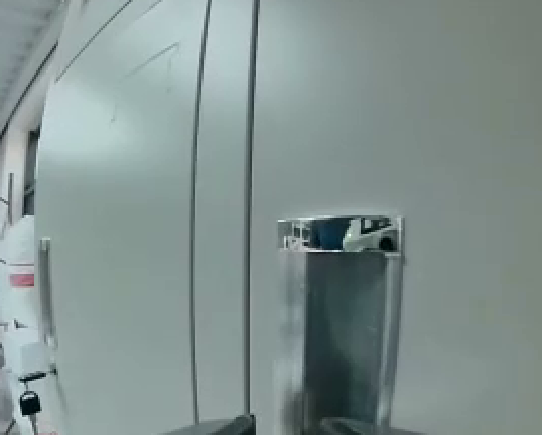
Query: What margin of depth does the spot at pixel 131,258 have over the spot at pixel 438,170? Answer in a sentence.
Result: The spot at pixel 131,258 is 3.4 inches farther back.
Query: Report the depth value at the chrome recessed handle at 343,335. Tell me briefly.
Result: About 3.6 inches from the camera.
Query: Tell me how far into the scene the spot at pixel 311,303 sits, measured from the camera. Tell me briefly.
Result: Depth: 3.9 inches.
